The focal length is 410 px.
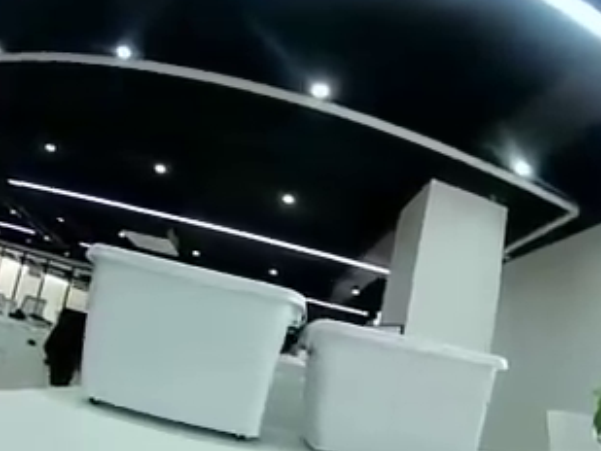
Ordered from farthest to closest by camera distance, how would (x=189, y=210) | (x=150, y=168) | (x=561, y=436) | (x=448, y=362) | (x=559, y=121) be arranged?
(x=189, y=210), (x=150, y=168), (x=559, y=121), (x=561, y=436), (x=448, y=362)

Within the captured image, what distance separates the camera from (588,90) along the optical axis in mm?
2112

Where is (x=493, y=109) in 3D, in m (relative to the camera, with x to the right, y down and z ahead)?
(1.288, -0.884, 2.628)

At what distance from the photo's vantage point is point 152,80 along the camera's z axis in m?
3.381

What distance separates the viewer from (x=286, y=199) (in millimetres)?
4686

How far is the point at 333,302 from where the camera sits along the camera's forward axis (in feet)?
19.156

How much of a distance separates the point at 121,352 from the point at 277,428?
382 millimetres

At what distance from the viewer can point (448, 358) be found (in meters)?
0.700

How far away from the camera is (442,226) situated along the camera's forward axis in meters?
3.117

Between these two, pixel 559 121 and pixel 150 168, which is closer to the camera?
pixel 559 121

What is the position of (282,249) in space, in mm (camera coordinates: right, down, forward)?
(-243, 327, 5722)

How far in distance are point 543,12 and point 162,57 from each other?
2.716 meters

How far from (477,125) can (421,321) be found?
1.540 m

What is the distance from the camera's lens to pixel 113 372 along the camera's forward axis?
2.142 ft

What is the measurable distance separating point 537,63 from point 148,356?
2573 millimetres

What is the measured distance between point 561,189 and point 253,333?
329.0 centimetres

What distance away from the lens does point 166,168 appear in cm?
458.8

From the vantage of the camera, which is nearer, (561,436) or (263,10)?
(561,436)

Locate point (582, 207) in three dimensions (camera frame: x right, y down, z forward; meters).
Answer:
(2.463, -0.278, 3.051)

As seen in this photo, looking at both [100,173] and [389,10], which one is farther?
[100,173]

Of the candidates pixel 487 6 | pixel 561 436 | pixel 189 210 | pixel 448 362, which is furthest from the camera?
pixel 189 210

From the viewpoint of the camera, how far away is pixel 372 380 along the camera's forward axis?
68.9 centimetres

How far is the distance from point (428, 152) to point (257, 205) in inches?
88.88
